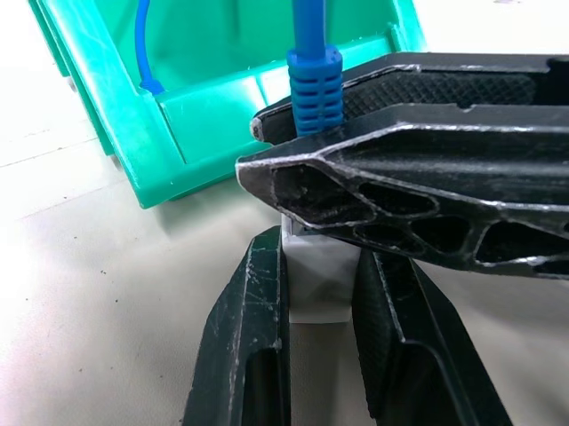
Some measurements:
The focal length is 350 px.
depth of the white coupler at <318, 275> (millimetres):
80
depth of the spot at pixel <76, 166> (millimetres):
158
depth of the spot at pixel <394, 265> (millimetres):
68
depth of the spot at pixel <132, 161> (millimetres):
97
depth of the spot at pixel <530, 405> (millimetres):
85
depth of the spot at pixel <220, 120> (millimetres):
102
